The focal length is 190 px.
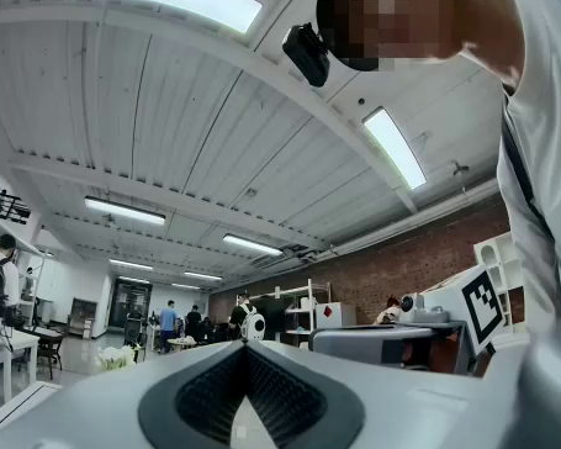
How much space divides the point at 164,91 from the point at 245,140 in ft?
2.962

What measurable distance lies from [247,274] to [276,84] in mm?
5121

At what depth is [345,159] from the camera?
2.175m

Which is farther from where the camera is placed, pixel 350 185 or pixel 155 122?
pixel 350 185

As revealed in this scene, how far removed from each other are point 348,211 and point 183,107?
108.73 inches

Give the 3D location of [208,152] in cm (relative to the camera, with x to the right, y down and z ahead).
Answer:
(-77.1, -82.9, 194.3)

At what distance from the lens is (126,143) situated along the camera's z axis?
160.1 centimetres

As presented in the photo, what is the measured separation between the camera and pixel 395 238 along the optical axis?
3.280 metres

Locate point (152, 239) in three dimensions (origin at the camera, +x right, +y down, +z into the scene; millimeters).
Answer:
(-2994, 298, 3713)

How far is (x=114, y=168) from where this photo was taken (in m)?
1.837

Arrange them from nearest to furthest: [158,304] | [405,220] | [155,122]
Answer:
[155,122], [405,220], [158,304]

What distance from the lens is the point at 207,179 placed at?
2.323 meters

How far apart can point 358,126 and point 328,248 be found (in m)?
2.942

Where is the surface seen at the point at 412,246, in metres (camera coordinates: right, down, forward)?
(2.321, 0.314, 3.010)

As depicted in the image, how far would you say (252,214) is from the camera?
3.122 meters

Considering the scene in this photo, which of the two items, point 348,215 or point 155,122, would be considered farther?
point 348,215

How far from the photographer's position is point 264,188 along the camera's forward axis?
257.7cm

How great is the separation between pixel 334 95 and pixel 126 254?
6354mm

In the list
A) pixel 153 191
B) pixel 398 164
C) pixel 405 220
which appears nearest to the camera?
pixel 398 164

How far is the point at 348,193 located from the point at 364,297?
2014 millimetres

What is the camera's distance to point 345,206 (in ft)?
9.982

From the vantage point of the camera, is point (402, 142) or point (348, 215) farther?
point (348, 215)

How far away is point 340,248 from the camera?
3687 mm
